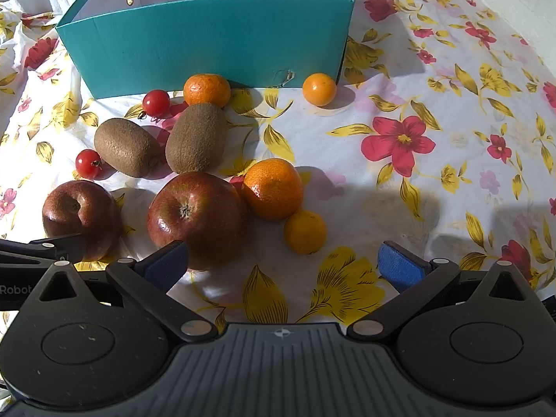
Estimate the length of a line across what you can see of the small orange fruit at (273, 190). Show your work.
True span ≈ 4.4 cm
Endpoints: (256, 163), (289, 215)
Apparent span = sqrt((289 - 256)^2 + (215 - 163)^2) = 62 px
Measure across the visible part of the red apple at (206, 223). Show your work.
True span ≈ 6.6 cm
Endpoints: (159, 192), (243, 248)
Apparent span = sqrt((243 - 159)^2 + (248 - 192)^2) = 101 px
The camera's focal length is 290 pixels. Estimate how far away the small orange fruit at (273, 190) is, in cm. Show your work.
Depth = focal length * true span / apparent span = 290 * 4.4 / 62 = 20.6 cm
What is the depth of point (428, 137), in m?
0.271
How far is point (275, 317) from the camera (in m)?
0.186
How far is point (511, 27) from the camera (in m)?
0.422
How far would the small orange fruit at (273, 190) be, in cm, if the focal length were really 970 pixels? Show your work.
Depth = focal length * true span / apparent span = 970 * 4.4 / 62 = 68.8 cm
